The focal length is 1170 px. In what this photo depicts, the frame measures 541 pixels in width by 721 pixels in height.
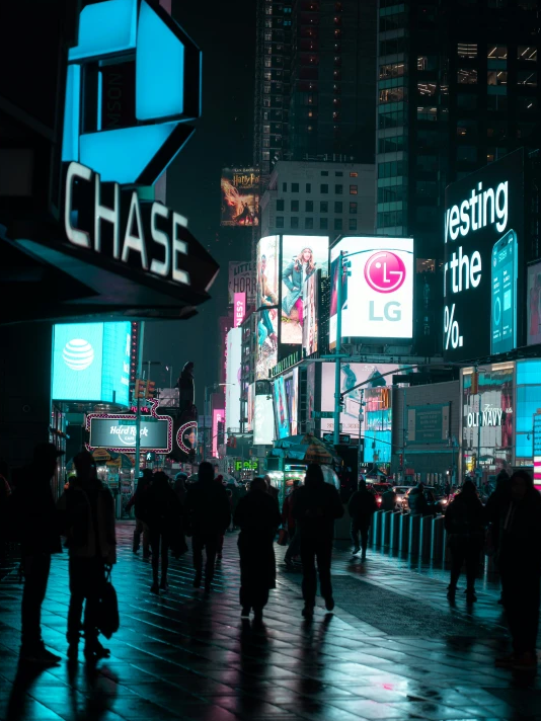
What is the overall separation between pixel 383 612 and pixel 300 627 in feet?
7.28

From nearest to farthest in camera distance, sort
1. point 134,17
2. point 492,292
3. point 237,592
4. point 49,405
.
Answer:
point 134,17
point 237,592
point 49,405
point 492,292

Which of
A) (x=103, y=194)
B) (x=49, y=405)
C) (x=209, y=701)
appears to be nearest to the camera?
(x=209, y=701)

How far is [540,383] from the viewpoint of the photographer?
78.1 m

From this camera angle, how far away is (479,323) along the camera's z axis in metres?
76.0

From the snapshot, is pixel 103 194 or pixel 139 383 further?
pixel 139 383

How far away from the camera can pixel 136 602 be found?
15809mm

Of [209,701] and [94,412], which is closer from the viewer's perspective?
[209,701]

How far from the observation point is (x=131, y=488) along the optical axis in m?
59.0

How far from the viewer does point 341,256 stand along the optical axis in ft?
141

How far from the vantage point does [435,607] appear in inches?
648

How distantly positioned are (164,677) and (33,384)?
16.3 meters

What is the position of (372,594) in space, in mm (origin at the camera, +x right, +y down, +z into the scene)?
(1535, 3536, 17684)

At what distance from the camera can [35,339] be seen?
2548cm

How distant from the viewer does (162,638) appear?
12.2 m

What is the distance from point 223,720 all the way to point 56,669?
245 centimetres

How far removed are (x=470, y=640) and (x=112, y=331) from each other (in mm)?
40327

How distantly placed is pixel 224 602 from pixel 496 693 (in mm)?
7034

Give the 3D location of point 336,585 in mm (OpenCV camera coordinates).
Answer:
(1076, 3654, 19013)

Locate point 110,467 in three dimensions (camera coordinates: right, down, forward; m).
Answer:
(-8.90, 5.96, 65.46)

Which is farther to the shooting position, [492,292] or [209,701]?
[492,292]

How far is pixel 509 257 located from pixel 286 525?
148ft

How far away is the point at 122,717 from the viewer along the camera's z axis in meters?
8.16
